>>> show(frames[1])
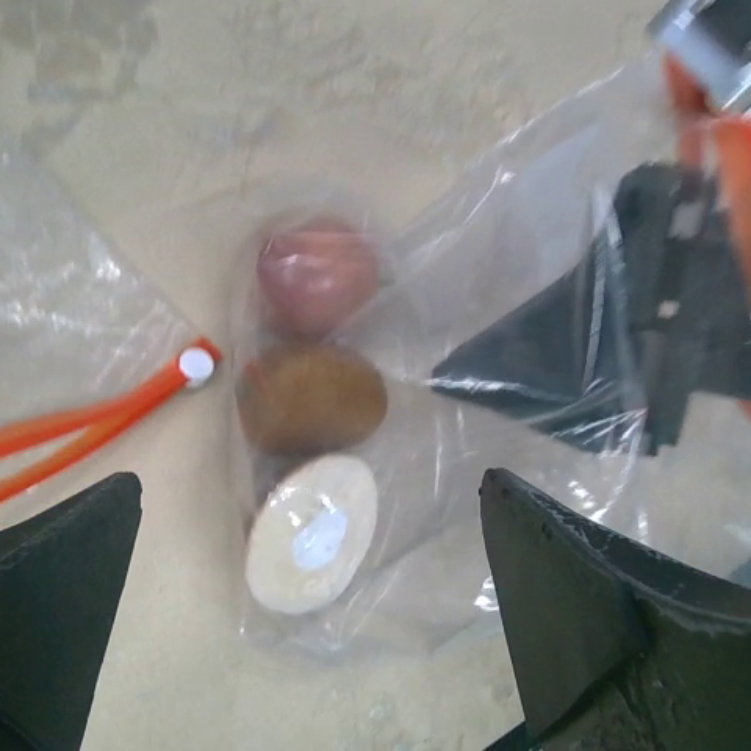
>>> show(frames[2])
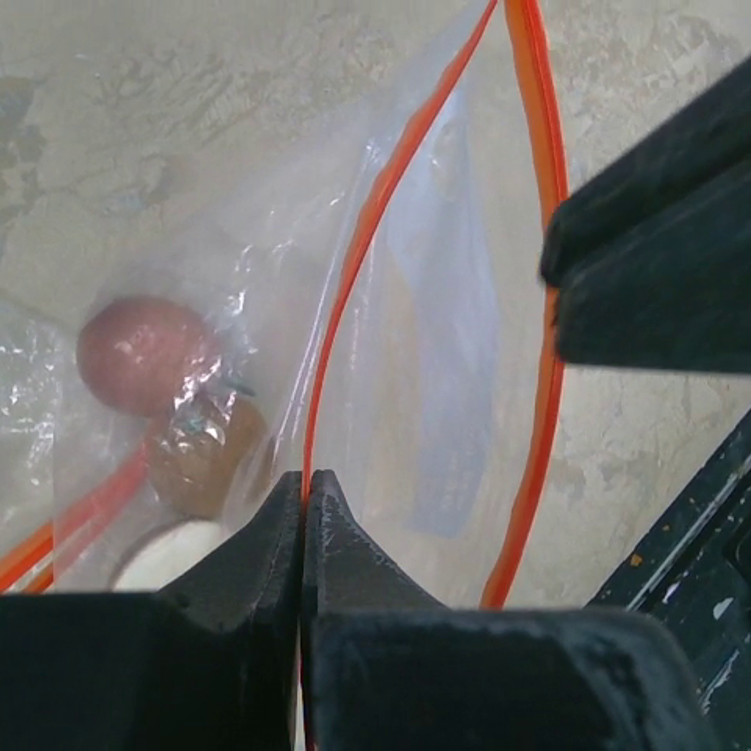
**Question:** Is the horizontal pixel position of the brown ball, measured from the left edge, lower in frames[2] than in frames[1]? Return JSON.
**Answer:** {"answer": "yes"}

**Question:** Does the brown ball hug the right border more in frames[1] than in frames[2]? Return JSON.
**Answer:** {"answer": "yes"}

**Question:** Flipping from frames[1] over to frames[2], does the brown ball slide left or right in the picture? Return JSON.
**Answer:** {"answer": "left"}

